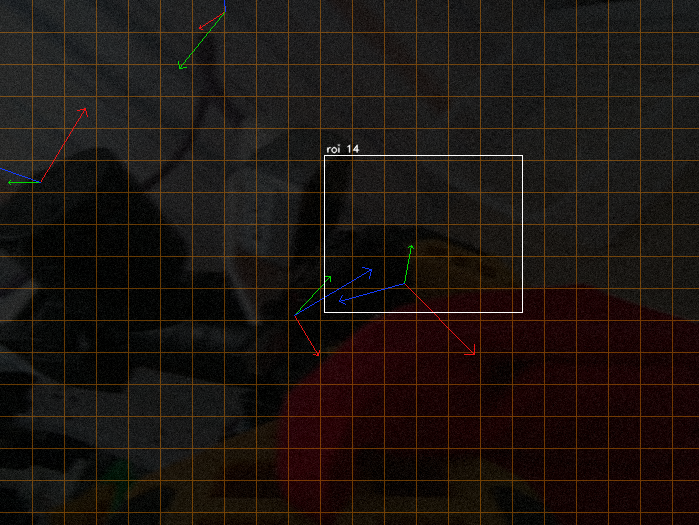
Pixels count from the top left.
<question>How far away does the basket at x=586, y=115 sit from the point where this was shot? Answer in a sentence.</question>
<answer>The depth is 0.647 m.</answer>
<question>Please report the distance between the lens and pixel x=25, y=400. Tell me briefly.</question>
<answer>0.439 m.</answer>
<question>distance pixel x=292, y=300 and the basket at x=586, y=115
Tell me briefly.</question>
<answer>Around 0.586 m.</answer>
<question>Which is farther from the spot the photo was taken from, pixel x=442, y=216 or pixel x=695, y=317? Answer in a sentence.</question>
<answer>Pixel x=442, y=216 is further away.</answer>
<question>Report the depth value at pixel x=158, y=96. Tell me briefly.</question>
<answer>About 0.689 m.</answer>
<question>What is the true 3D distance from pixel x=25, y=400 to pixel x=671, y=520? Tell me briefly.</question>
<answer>roughly 0.500 m</answer>
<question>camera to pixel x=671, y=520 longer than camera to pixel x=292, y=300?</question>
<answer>No</answer>
